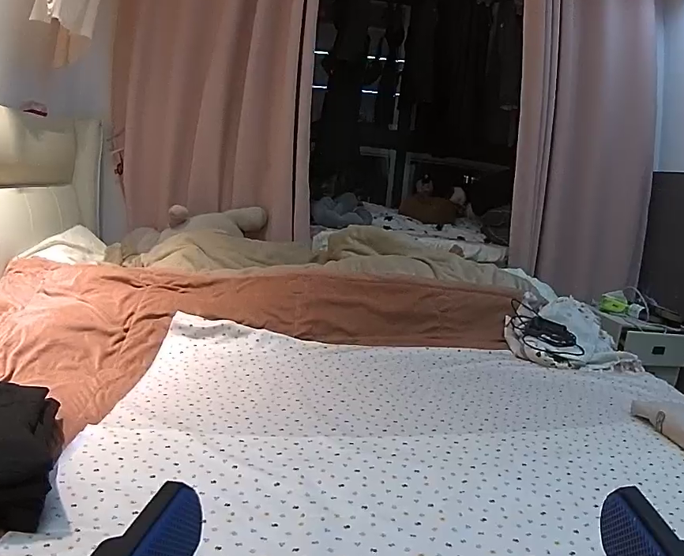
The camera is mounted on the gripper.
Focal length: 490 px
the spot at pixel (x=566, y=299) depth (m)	1.35
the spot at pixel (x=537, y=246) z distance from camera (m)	1.98
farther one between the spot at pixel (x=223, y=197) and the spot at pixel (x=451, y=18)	spot at pixel (x=451, y=18)
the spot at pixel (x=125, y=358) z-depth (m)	0.93
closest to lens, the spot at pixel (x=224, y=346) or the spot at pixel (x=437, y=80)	spot at pixel (x=224, y=346)
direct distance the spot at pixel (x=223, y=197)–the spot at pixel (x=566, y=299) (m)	1.34
